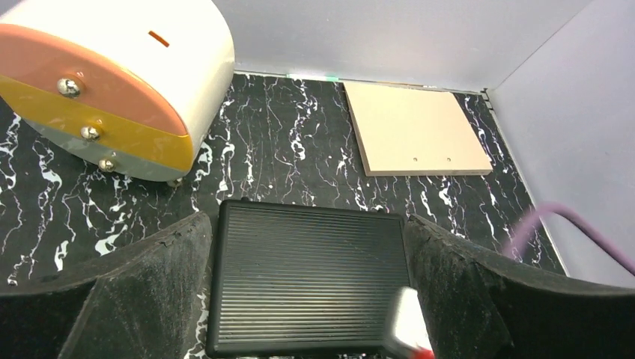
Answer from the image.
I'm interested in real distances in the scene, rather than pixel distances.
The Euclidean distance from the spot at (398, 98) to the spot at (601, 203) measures 46.2 cm.
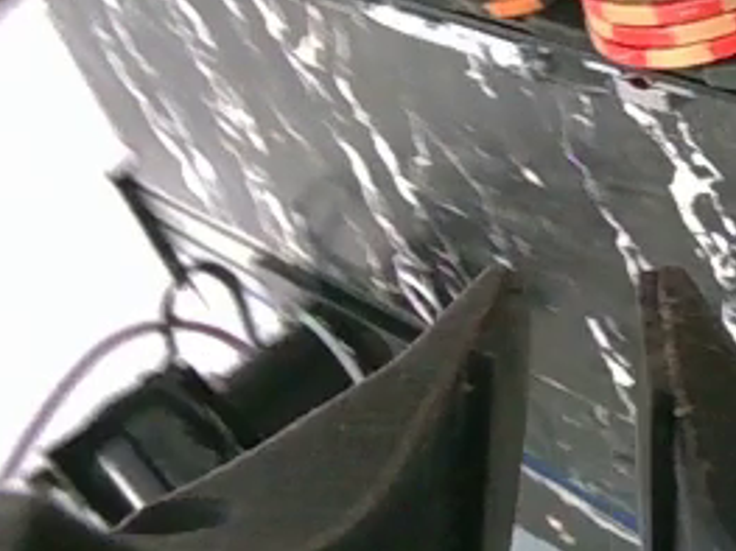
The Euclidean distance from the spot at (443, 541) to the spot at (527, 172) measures 26.5 cm.
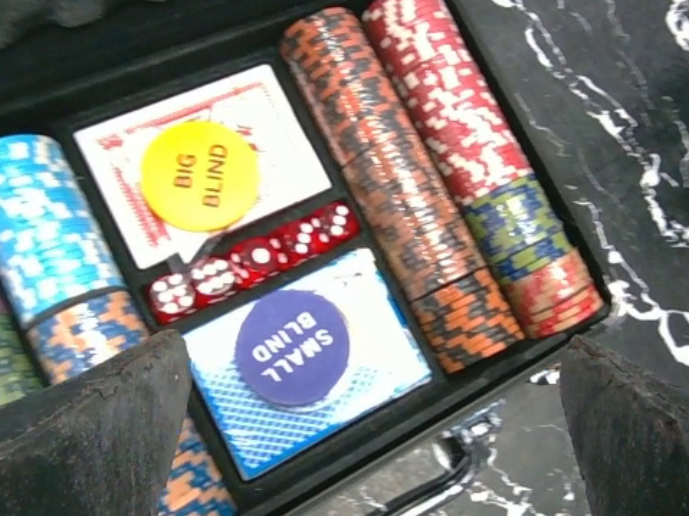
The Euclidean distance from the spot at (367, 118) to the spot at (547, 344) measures 12.8 cm.
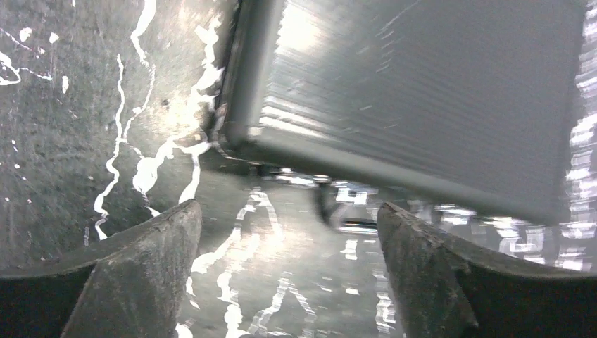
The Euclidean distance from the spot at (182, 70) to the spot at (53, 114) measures 7.3 cm.
